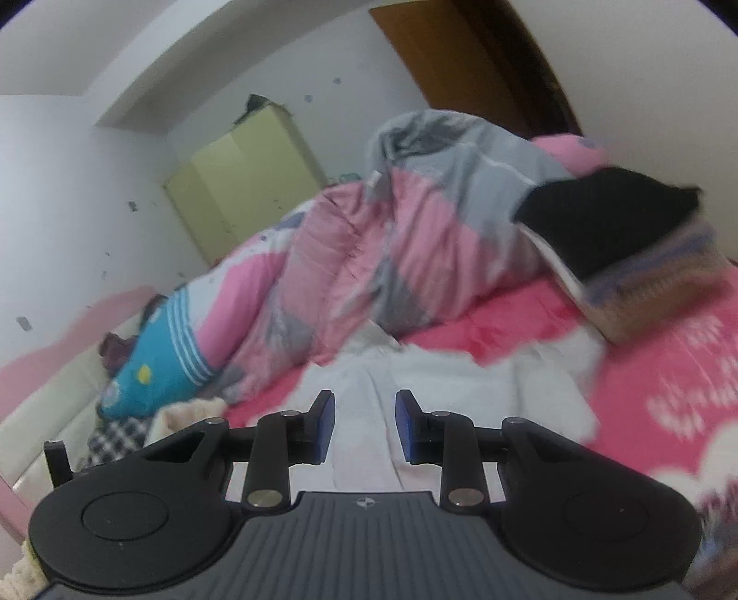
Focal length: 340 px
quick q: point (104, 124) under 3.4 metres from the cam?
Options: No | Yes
Yes

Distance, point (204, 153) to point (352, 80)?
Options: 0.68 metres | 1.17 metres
1.17 metres

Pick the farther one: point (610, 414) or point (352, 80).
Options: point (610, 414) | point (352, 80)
point (352, 80)

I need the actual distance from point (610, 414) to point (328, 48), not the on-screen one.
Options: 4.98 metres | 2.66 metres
2.66 metres

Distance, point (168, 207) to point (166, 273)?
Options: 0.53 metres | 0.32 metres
0.53 metres

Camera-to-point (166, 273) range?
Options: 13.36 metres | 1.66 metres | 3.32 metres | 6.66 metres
1.66 metres

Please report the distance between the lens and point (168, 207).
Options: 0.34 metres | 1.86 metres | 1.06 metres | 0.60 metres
1.86 metres

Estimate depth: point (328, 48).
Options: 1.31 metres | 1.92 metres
1.92 metres

